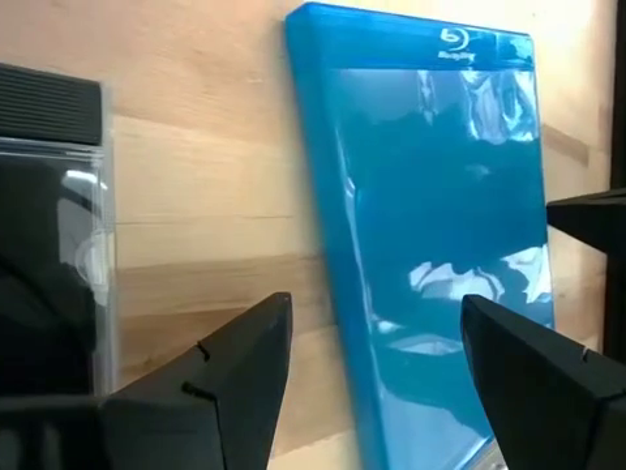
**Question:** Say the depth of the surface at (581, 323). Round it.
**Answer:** 11 in or so.

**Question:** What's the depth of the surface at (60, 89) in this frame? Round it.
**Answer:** Maybe 3 in.

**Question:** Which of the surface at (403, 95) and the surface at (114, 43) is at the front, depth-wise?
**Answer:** Looks like the surface at (114, 43).

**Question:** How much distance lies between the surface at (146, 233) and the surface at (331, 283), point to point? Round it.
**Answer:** It's about 2 in.

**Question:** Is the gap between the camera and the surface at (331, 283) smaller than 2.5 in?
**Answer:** No.

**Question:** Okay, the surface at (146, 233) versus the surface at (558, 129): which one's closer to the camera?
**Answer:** That would be the surface at (146, 233).

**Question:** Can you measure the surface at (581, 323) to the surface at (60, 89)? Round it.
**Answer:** Around 12 in.

